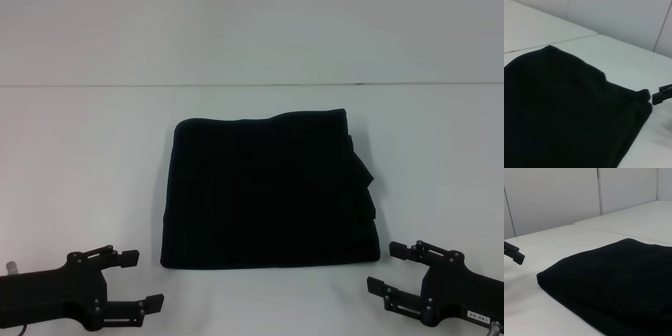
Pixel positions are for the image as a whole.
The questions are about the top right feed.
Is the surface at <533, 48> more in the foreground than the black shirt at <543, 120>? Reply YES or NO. NO.
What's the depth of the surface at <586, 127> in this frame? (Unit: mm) 358 millimetres.
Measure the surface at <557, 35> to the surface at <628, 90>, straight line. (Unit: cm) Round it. 34 centimetres.
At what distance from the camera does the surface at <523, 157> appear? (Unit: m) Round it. 0.27 metres.
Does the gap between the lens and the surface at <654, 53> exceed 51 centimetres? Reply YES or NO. YES.
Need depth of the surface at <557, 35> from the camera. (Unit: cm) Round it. 76 centimetres.
